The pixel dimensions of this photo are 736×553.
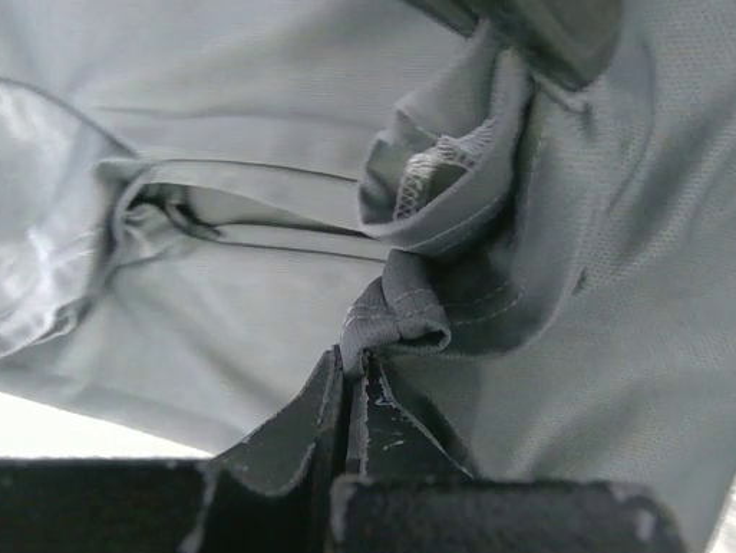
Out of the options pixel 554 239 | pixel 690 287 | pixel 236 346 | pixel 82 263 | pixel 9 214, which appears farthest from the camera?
pixel 9 214

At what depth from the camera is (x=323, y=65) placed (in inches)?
8.32

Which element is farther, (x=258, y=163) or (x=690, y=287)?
(x=258, y=163)

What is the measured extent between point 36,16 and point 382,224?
20.7cm

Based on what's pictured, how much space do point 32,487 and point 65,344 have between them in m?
0.275

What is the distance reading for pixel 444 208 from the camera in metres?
0.133

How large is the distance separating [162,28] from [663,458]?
24.7 cm

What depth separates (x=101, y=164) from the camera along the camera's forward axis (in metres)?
0.213

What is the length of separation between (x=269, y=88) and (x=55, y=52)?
106 millimetres

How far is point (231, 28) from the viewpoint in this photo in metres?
0.221

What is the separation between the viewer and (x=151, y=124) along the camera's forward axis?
239 mm

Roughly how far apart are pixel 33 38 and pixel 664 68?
0.253 meters

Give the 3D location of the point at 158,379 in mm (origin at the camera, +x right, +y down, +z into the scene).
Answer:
(-97, 48, 259)

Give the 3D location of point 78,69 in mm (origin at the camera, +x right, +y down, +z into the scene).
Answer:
(-125, -89, 247)

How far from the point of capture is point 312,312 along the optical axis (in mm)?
229

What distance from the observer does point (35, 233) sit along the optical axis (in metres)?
0.262

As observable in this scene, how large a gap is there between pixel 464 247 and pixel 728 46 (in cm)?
9.0

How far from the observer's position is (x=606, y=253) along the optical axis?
0.558 ft

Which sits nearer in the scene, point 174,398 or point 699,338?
point 699,338

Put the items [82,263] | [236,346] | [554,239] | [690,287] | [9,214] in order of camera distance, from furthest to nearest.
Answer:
[9,214], [236,346], [82,263], [690,287], [554,239]

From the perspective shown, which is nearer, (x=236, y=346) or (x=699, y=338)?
(x=699, y=338)

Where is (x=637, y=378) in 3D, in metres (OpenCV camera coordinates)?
(0.089, 0.034, 0.182)

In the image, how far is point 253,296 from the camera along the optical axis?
0.775 feet
